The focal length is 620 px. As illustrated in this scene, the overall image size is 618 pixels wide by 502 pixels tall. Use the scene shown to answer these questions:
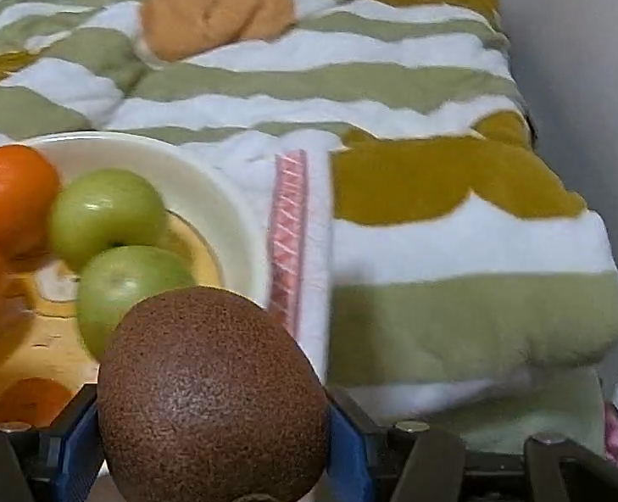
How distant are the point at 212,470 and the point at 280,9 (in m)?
0.817

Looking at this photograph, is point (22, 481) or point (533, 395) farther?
point (533, 395)

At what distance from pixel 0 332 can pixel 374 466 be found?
222mm

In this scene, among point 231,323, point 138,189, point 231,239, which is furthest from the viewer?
point 231,239

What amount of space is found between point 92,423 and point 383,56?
72.4 centimetres

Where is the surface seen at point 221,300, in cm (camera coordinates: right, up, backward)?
(-1.8, -1.0, -13.3)

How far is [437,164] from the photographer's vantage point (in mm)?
494

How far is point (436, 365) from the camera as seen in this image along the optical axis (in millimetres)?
440

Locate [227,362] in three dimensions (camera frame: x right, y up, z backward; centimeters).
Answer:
(-1.5, -2.1, -11.8)

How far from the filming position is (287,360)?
0.124 meters

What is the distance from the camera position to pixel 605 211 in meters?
0.821

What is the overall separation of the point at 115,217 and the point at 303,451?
0.555ft

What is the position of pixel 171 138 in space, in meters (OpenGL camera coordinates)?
(-0.145, 0.121, -0.661)

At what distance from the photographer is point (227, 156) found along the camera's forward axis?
0.577 meters

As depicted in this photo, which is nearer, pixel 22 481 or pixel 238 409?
pixel 22 481

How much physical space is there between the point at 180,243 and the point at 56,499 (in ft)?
0.710

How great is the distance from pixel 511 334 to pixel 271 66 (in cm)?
48.7

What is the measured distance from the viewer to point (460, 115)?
677mm

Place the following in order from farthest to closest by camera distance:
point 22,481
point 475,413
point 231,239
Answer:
point 475,413 > point 231,239 > point 22,481

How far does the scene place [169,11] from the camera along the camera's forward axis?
2.599 feet

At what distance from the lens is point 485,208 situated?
17.96 inches

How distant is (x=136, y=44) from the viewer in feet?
2.486

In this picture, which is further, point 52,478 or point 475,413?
point 475,413
